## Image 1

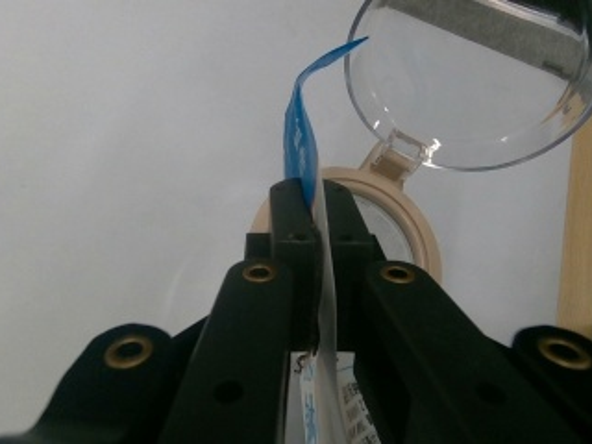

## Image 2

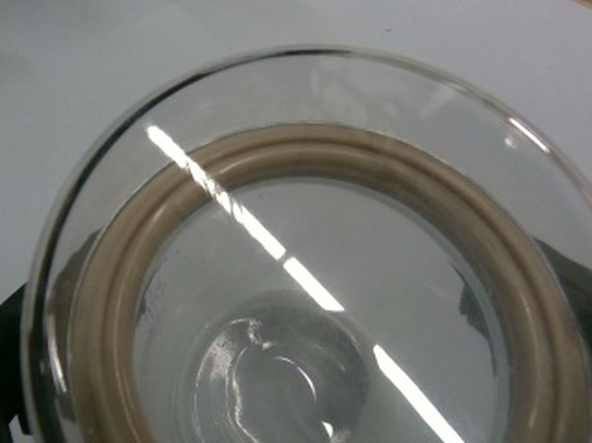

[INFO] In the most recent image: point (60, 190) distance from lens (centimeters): 19.1
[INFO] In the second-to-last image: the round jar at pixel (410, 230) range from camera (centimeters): 17.2
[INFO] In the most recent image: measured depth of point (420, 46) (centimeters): 27.2
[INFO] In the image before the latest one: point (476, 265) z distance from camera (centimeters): 27.8
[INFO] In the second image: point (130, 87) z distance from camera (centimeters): 23.5
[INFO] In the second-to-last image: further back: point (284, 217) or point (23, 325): point (23, 325)
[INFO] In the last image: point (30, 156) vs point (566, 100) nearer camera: point (30, 156)
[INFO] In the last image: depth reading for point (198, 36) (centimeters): 26.4
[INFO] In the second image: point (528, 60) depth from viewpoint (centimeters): 27.1
